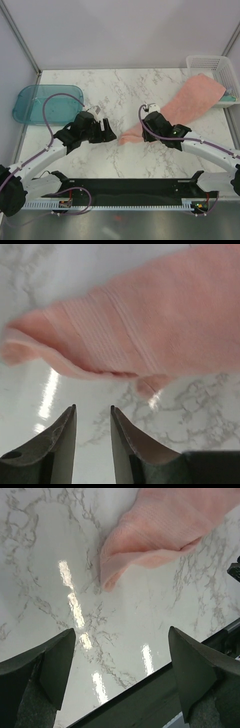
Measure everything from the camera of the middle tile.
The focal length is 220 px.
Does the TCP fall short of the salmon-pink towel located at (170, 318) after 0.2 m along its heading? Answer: no
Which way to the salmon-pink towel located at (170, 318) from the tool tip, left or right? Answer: right
